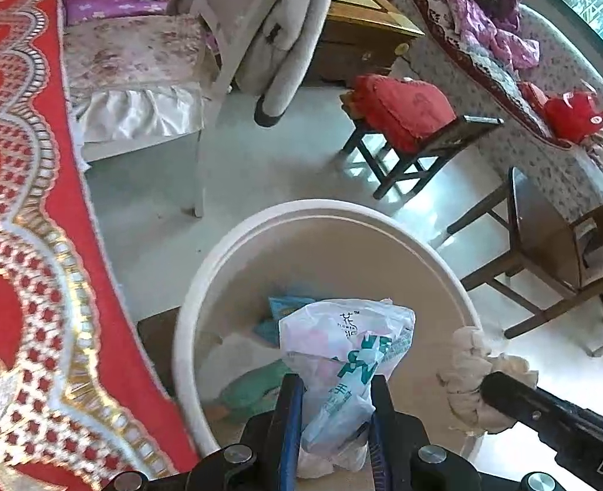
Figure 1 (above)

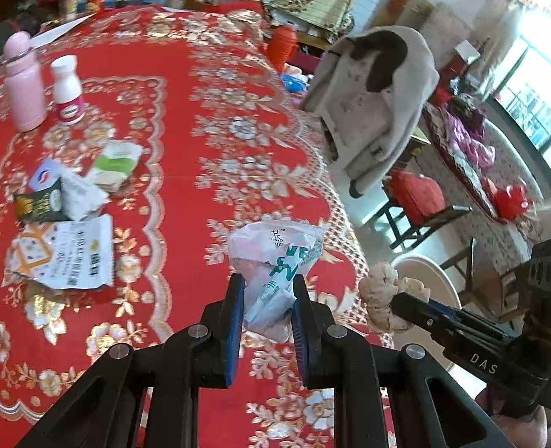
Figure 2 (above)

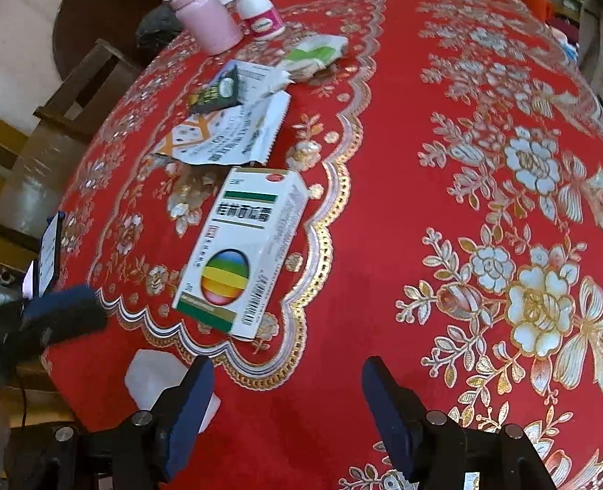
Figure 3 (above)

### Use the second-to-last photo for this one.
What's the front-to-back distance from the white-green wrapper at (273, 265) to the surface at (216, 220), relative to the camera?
~7.4 inches

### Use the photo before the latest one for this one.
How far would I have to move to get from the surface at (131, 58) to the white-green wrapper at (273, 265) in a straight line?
~24.3 inches

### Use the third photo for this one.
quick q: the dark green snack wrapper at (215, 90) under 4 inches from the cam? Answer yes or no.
No

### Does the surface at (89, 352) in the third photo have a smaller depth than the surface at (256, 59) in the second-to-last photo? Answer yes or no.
Yes

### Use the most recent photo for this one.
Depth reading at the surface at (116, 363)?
~7.9 inches

